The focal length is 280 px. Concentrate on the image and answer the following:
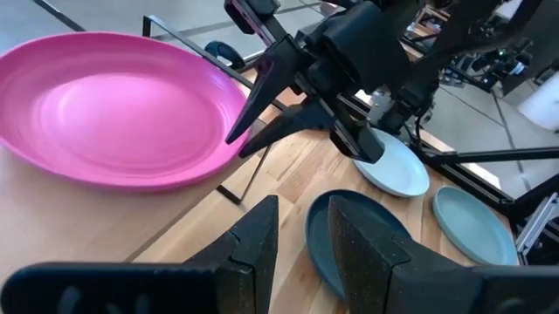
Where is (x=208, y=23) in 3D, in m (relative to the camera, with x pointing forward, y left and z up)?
(2.912, 0.755, 1.415)

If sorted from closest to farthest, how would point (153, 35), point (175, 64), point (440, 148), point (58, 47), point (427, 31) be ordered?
point (58, 47) → point (175, 64) → point (153, 35) → point (440, 148) → point (427, 31)

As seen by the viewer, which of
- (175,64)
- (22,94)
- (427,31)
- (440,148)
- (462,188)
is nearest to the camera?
(22,94)

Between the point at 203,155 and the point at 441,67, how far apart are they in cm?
53.4

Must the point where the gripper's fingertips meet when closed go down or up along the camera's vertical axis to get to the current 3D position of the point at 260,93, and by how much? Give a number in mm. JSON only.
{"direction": "up", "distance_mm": 70}

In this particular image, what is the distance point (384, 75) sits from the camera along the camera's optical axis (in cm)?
18.5

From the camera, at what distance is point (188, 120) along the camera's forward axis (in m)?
0.274

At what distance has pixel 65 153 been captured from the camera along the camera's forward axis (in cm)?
20.2

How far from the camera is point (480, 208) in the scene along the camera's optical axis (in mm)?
639

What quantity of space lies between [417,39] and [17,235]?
190.7cm

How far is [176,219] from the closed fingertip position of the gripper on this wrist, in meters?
0.135

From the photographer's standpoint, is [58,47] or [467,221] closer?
[58,47]

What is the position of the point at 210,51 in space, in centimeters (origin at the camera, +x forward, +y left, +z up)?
(64.4, 16.3, 24.8)

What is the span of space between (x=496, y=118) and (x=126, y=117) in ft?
16.867

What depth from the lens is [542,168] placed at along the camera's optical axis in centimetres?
327.6

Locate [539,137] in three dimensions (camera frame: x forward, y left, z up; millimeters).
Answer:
(4278, -3946, 340)

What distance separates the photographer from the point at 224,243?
2.63 inches

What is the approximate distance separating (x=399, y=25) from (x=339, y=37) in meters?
0.091

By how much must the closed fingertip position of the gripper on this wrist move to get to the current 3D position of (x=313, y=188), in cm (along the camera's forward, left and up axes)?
(38.8, -4.6, -3.2)

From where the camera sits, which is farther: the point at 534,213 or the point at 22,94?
the point at 534,213

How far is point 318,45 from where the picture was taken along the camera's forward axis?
21.4cm

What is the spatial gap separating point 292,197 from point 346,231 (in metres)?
0.382

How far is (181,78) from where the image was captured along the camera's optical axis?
11.86 inches

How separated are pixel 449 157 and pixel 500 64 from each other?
47.95 inches

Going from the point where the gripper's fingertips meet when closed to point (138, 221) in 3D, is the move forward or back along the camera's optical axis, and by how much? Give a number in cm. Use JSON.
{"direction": "forward", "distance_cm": 8.2}

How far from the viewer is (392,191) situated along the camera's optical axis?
55.1 cm

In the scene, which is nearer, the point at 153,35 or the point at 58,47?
the point at 58,47
